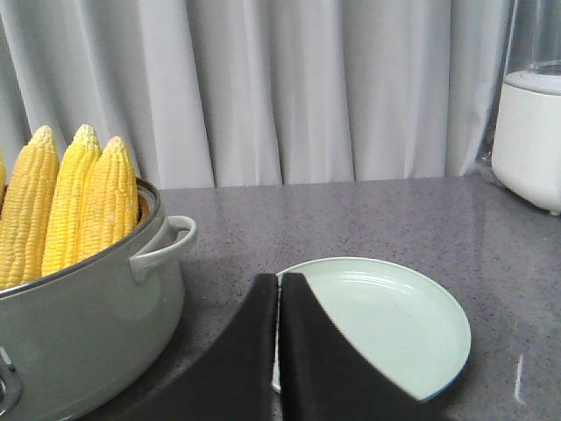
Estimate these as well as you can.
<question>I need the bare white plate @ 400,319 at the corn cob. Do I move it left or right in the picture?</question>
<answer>left</answer>
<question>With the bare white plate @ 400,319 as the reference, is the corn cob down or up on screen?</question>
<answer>up</answer>
